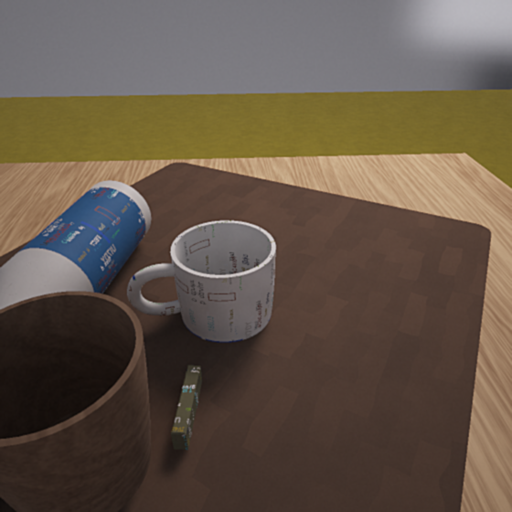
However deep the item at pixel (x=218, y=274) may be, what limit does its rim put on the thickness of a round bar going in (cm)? 7.4 centimeters.
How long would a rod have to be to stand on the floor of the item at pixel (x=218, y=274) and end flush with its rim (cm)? 5.7 centimeters.
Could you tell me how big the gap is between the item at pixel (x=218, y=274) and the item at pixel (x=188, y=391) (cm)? 3.7 centimeters.
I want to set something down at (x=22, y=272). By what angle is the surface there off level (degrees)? 29 degrees.
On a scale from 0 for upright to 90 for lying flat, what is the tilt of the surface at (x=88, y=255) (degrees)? 37 degrees.
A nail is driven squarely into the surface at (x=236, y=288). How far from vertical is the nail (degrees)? 90 degrees.
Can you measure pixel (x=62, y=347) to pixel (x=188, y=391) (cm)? 8.1 centimeters.
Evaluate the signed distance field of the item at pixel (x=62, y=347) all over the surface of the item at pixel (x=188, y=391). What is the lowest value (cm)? 1.2 centimeters.
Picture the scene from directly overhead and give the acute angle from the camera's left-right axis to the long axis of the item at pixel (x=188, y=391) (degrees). 87 degrees.
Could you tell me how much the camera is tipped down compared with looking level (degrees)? 34 degrees.
